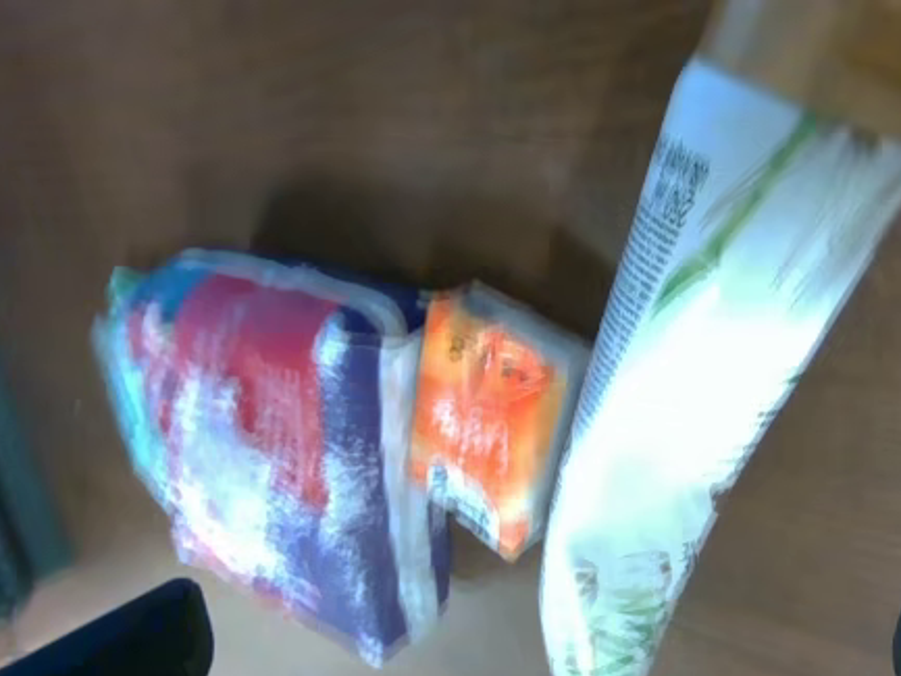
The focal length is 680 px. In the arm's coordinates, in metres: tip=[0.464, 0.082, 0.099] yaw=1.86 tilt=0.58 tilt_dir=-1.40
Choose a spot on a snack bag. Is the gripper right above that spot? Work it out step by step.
Snack bag: pixel (500, 362)
Going straight down, the gripper lands at: (710, 443)
Gap right in the image ≈ -0.069 m
Gap up in the image ≈ 0.000 m
Image right, in the arm's axes = (cos(yaw), sin(yaw)) = (cos(1.86), sin(1.86)) = (-0.285, 0.958)
Image up, in the arm's axes = (-sin(yaw), cos(yaw)) = (-0.958, -0.285)
Move = gap right * image right + gap up * image up = -0.069 * (-0.285, 0.958) + 0.000 * (-0.958, -0.285) = (0.020, -0.066) m
New position = tip + move = (0.464, 0.082) + (0.020, -0.066) = (0.484, 0.016) m
Distance to move = sqrt(0.020^2 + (-0.066)^2) = 0.069 m
Lined up (within 0.02 m)? 0.069 >= 0.02, so no
